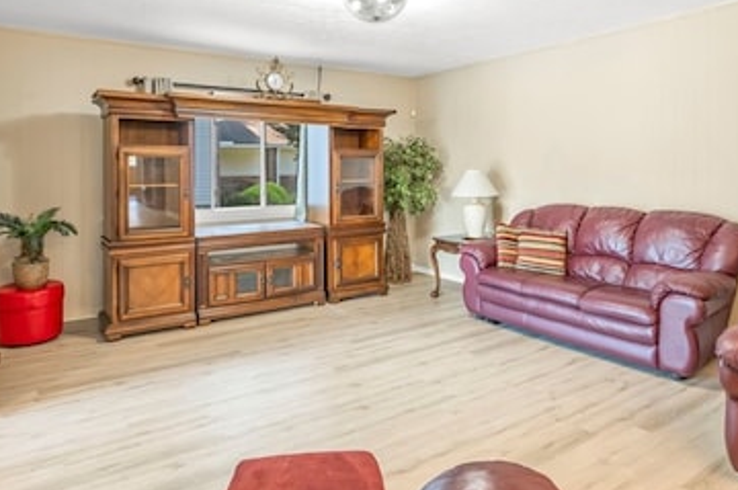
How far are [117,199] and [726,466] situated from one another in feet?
13.8

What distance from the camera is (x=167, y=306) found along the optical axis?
14.3ft

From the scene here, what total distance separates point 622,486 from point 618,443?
14.0 inches

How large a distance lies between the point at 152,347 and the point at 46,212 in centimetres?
147

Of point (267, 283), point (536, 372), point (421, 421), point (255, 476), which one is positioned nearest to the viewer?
point (255, 476)

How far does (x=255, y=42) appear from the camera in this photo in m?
4.54

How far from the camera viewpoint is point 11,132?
170 inches

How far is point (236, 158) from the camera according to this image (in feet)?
16.7

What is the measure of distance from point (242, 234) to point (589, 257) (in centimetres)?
296

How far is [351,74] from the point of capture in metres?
5.85

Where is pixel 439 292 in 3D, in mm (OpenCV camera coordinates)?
(761, 453, 5415)

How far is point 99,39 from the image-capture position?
4503 mm

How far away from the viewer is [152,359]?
380 cm

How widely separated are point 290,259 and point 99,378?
1.82m

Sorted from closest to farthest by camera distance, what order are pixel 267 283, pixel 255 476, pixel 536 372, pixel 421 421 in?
1. pixel 255 476
2. pixel 421 421
3. pixel 536 372
4. pixel 267 283

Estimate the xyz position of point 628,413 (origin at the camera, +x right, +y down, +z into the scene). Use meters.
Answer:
(1.42, 0.89, 2.83)

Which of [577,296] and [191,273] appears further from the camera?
[191,273]

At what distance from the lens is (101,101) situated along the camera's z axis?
410 cm

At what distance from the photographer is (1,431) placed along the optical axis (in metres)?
2.87

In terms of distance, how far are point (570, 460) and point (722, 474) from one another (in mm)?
634

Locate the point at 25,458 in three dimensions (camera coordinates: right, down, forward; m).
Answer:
(-1.55, 0.94, 2.63)

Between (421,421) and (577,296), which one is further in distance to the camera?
(577,296)
